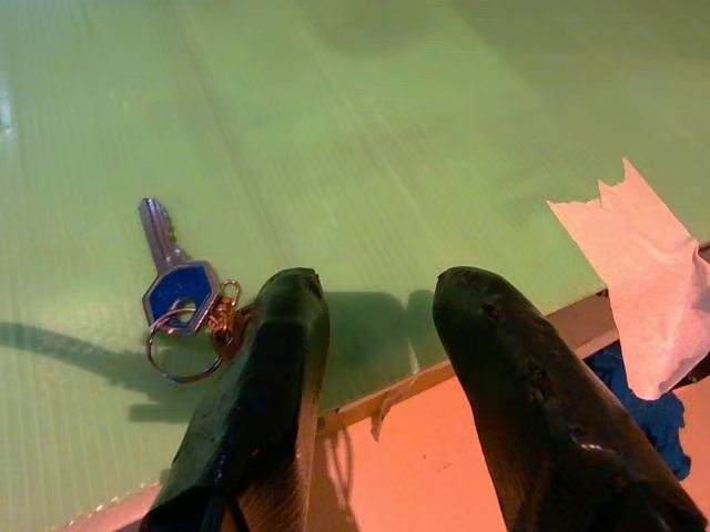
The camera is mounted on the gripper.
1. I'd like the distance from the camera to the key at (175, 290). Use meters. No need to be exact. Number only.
0.12
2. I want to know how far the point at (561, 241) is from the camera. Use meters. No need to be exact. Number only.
0.16
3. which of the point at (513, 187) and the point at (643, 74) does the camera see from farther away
point at (643, 74)
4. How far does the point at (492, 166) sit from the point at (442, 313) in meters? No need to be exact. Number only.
0.09
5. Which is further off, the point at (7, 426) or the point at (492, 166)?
point at (492, 166)
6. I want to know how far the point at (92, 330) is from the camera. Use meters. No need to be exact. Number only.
0.12
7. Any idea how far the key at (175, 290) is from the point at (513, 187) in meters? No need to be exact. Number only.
0.12
